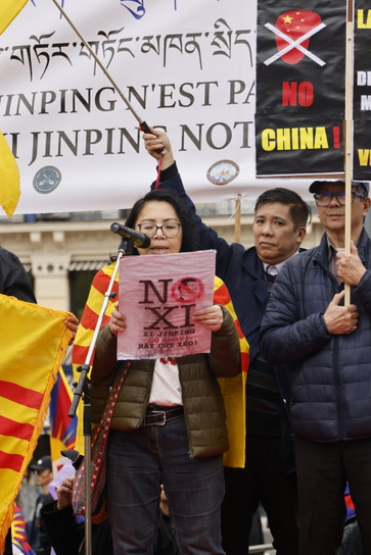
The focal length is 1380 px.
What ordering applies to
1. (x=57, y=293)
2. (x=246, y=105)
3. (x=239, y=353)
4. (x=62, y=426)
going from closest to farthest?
1. (x=239, y=353)
2. (x=246, y=105)
3. (x=62, y=426)
4. (x=57, y=293)

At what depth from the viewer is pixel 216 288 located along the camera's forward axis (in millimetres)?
5952

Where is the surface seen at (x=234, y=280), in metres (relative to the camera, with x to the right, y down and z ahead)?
(0.23, 0.01, 6.49)

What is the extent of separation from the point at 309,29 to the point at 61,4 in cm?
168

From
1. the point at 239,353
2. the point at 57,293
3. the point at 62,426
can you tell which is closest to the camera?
the point at 239,353

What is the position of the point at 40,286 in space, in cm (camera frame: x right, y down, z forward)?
(-317, 19, 3021)

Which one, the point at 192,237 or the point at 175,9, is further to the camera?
the point at 175,9

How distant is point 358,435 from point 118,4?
3264 mm

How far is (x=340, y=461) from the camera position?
5668mm

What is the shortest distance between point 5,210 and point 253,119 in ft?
5.38

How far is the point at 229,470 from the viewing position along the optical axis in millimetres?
6138

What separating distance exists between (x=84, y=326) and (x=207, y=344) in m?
0.87

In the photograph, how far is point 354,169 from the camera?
6520 millimetres

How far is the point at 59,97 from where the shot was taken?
7.73 meters

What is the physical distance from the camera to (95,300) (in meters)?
6.11

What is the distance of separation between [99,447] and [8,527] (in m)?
0.80

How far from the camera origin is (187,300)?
551cm

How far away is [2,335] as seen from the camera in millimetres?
6318

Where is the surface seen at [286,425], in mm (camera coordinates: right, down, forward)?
(450, 661, 6135)

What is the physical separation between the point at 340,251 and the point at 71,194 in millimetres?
2242

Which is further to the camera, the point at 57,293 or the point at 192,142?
the point at 57,293

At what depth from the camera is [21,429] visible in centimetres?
632

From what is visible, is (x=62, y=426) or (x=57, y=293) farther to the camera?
(x=57, y=293)
